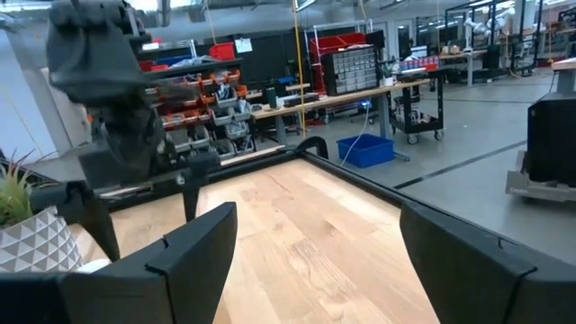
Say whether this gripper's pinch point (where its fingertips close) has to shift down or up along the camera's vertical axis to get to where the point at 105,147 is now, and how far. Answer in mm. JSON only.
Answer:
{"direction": "up", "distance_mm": 32}

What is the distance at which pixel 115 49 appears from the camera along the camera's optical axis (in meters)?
0.230

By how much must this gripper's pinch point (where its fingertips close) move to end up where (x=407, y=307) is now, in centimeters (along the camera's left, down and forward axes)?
(-10.8, 12.6, 18.3)

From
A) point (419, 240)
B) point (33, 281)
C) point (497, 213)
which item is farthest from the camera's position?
point (497, 213)

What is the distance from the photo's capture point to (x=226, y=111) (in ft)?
7.567

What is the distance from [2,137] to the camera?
405.7 cm

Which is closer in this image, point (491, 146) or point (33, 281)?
point (33, 281)

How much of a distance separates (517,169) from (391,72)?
5.249ft

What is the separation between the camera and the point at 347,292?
32.4cm

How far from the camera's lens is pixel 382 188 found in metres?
0.520

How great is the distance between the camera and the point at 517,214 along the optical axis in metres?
1.734

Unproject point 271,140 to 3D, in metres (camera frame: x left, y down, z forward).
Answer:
(0.217, -0.274, 3.525)

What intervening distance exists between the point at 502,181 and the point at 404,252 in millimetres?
2274

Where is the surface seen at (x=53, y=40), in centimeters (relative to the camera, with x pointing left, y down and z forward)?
(17.5, -9.2, 21.5)

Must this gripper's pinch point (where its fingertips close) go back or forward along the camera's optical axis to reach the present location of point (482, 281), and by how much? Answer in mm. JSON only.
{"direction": "back", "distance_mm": 43}

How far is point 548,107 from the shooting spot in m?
1.610

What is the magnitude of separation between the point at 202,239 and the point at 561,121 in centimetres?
214.6

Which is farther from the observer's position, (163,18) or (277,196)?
(163,18)

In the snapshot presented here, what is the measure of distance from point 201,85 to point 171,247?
7.519 ft

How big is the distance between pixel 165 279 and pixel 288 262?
0.350m

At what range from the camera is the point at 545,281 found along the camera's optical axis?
0.175 feet

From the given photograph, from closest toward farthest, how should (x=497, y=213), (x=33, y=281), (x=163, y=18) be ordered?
(x=33, y=281) < (x=497, y=213) < (x=163, y=18)

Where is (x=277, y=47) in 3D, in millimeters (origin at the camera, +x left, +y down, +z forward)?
(185, -1846, 4622)

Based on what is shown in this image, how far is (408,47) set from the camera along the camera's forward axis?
4.799m

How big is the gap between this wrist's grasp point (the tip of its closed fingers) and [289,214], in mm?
412

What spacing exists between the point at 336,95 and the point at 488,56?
12.427 feet
